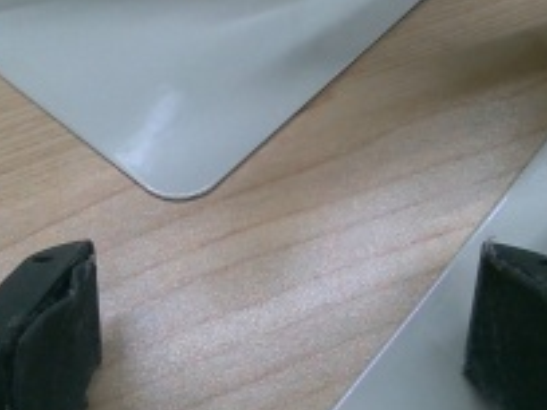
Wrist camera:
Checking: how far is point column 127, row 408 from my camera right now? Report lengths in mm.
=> Around 96 mm.
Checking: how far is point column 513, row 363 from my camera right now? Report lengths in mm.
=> Around 82 mm.
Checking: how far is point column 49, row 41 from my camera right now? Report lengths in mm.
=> Around 145 mm.
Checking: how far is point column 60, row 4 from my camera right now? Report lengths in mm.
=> Around 153 mm.
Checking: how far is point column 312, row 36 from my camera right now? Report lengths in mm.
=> Around 152 mm.
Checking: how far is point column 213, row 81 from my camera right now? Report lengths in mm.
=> Around 140 mm.
